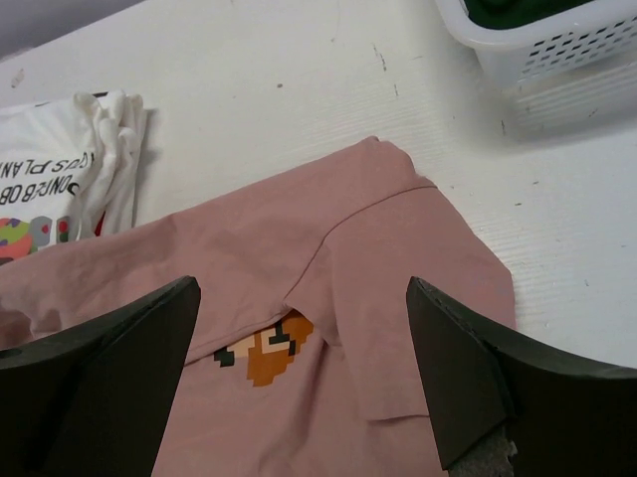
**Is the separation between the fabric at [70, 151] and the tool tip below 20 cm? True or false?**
False.

